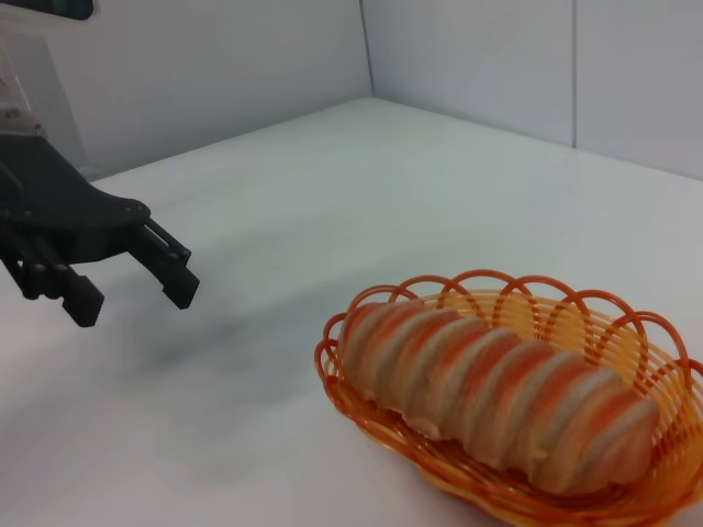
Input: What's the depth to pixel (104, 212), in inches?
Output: 14.0
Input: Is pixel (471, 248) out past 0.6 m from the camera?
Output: No
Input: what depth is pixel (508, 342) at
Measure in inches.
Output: 11.6
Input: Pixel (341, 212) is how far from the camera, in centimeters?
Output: 60.6
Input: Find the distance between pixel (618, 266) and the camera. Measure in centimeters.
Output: 44.7
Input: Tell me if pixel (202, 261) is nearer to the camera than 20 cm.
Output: No
